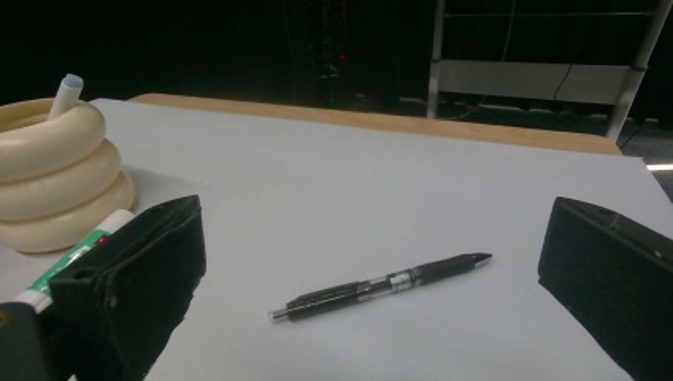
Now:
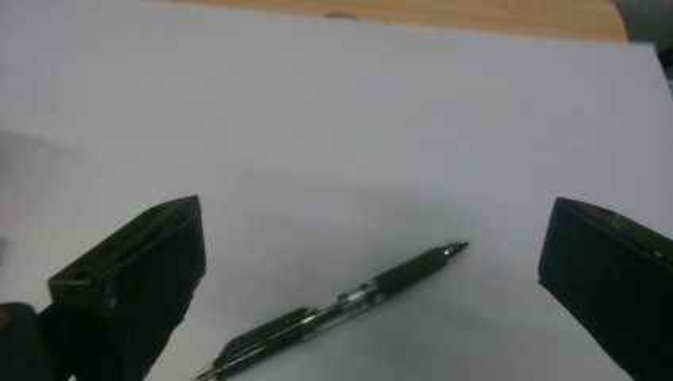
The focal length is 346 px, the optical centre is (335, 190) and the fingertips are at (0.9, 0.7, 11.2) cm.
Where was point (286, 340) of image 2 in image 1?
[346, 298]
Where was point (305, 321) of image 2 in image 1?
[361, 286]
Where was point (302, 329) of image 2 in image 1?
[358, 292]
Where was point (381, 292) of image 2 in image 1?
[421, 278]
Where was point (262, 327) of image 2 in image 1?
[329, 289]
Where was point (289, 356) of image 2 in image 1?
[348, 312]
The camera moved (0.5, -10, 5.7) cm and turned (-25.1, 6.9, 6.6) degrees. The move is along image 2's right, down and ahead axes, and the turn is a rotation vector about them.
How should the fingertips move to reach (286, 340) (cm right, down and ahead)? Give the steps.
Match in image 1: (346, 298)
Lens distortion: small
Corrected for the turn = (346, 298) rotated by (25.1, -6.9, -6.6) degrees = (307, 144)
Disparity in y = 144 - 340 = -196 px
Pixels from centre = 144 - 190 = -46 px
Depth = (focal length * move down - pixels from centre * move ahead) / disparity = (346 * (-10) - (-46) * 5.7) / (-196) = (-3460 - (-262.2)) / (-196) = -3197.8 / (-196) = 16.3 cm
Right of the camera = (x - centre x) * depth / focal length = (286 - 335) * 16.3 / 346 = -2.3 cm
Down from the camera = (y - centre y) * depth / focal length = (340 - 190) * 16.3 / 346 = 7.1 cm
Offset = (right, down, depth) - fingertips = (-2.3, 7.1, 16.3) - (0.9, 0.7, 11.2) = (-3.2, 6.4, 5.1) cm
Between the fingers? no
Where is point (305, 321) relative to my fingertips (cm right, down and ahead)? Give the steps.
Match in image 1: (361, 286)
Lens distortion: small
Corrected for the turn = (361, 286) rotated by (25.1, -6.9, -6.6) degrees = (320, 131)
Disparity in y = 131 - 321 = -190 px
Pixels from centre = 131 - 190 = -59 px
Depth = (focal length * move down - pixels from centre * move ahead) / disparity = (346 * (-10) - (-59) * 5.7) / (-190) = (-3460 - (-336.3)) / (-190) = -3123.7 / (-190) = 16.4 cm
Right of the camera = (x - centre x) * depth / focal length = (305 - 335) * 16.4 / 346 = -1.4 cm
Down from the camera = (y - centre y) * depth / focal length = (321 - 190) * 16.4 / 346 = 6.2 cm
Offset = (right, down, depth) - fingertips = (-1.4, 6.2, 16.4) - (0.9, 0.7, 11.2) = (-2.3, 5.5, 5.2) cm
Between the fingers? no
